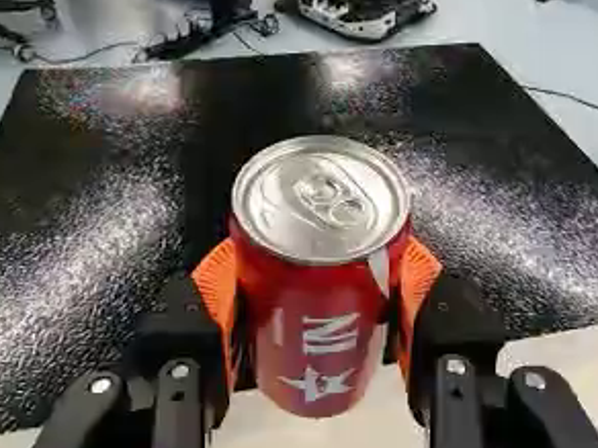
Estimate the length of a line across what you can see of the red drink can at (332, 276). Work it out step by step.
True span: about 5.0 cm
Edges: (240, 276), (398, 276)
Span in pixels = 398 - 240 = 158 px
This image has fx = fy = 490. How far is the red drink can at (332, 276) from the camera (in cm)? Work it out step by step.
Distance = focal length * true span / span in pixels = 490 * 5.0 / 158 = 15.5 cm
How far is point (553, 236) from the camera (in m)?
0.331
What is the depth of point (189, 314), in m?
0.141
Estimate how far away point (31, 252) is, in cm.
29.8
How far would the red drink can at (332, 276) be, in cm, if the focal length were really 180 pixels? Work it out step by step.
Distance = focal length * true span / span in pixels = 180 * 5.0 / 158 = 5.7 cm
